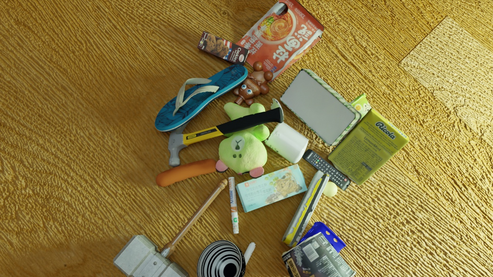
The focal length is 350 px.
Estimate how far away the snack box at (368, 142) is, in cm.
92.4
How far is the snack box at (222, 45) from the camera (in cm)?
101.8
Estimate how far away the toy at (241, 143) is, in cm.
92.6
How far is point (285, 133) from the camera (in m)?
0.911
